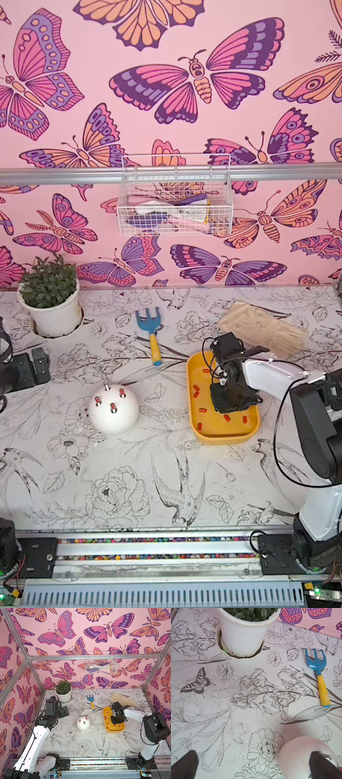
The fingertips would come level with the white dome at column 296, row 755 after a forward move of 9.0 cm.
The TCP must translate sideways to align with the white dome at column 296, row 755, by 8.4 cm right.
